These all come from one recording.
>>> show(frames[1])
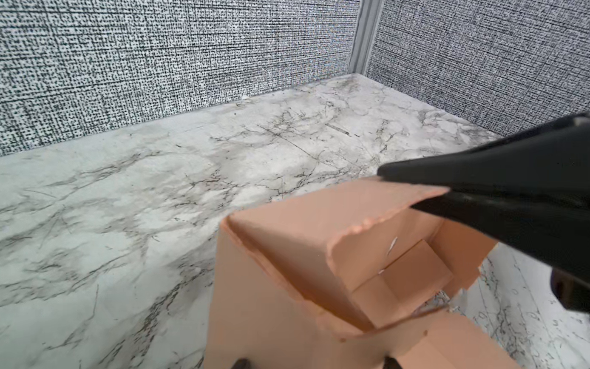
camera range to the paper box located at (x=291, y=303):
2.6 inches
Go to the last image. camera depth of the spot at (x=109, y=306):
7.4 inches
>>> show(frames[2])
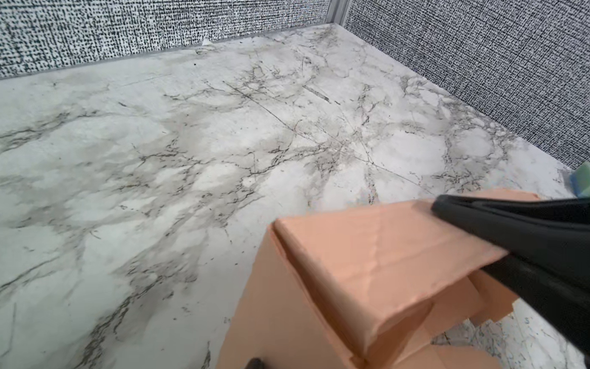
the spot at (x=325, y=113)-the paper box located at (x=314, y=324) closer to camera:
the paper box located at (x=314, y=324)
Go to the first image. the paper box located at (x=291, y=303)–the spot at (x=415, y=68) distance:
28.8 inches
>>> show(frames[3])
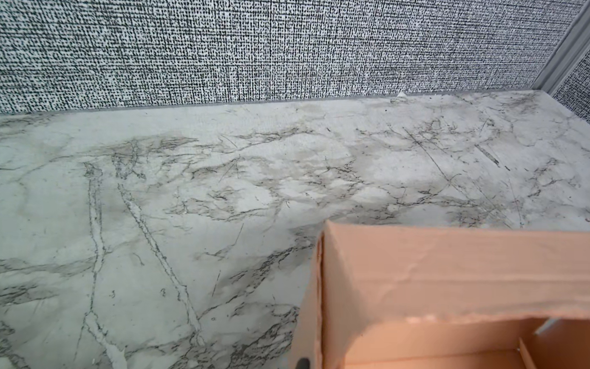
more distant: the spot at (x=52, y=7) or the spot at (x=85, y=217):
the spot at (x=52, y=7)
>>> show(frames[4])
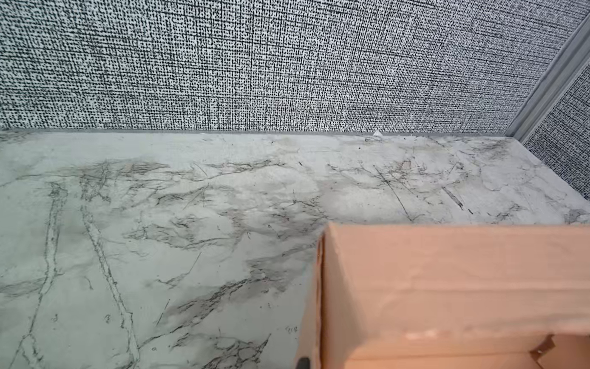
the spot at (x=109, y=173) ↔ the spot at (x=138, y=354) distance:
7.7 inches
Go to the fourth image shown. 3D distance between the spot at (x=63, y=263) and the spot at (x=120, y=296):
2.3 inches
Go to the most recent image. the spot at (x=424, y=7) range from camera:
17.0 inches
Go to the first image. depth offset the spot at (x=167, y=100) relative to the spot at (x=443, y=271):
8.4 inches
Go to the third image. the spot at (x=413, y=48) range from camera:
18.8 inches
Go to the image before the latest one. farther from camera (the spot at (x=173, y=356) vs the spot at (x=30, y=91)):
the spot at (x=30, y=91)
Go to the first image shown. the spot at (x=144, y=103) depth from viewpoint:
16.1 inches
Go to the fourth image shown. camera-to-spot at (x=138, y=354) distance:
8.1 inches
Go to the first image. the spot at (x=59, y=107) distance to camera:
13.6 inches
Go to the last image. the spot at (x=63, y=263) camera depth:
9.8 inches
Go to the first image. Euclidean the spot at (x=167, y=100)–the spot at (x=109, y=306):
12.2 inches
